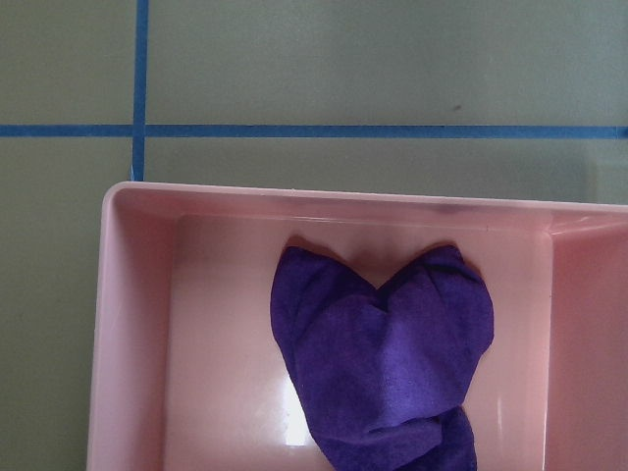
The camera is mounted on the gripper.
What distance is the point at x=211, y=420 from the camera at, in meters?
About 0.364 meters.
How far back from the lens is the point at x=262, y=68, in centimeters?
The camera is 37.6 centimeters from the point at x=262, y=68.
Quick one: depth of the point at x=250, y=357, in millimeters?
I'd say 365 millimeters.
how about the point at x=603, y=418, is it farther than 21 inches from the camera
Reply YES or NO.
NO
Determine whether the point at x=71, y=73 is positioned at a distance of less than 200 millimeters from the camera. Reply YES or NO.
NO
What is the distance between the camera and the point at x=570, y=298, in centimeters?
The point at x=570, y=298 sits about 34.2 centimeters away.
